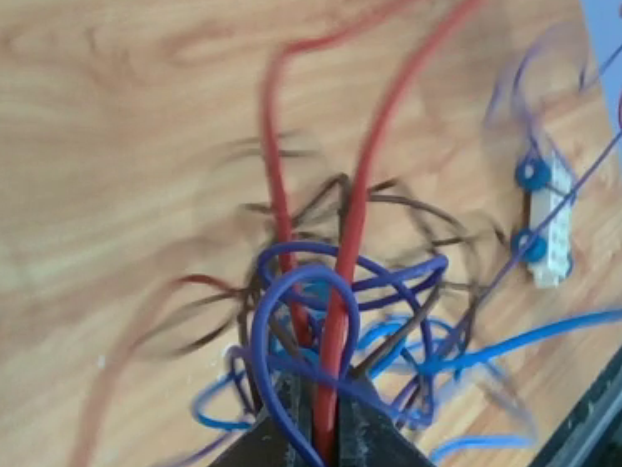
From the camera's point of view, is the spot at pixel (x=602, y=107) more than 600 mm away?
Yes

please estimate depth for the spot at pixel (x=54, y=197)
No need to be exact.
31 cm

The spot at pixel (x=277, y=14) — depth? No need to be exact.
43 cm

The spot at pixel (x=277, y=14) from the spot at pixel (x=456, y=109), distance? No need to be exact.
18 cm

